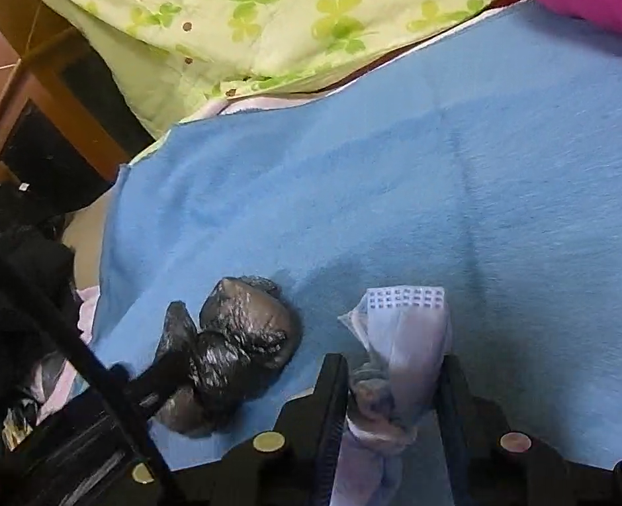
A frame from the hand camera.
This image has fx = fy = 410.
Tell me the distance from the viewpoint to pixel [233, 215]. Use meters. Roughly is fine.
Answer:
0.44 m
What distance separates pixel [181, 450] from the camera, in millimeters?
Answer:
257 mm
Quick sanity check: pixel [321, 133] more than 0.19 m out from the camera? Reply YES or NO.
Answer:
YES
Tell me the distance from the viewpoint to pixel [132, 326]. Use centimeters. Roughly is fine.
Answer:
44 cm
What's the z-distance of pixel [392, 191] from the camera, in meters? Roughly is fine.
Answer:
0.28 m
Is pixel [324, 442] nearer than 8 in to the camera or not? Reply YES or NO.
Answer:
YES
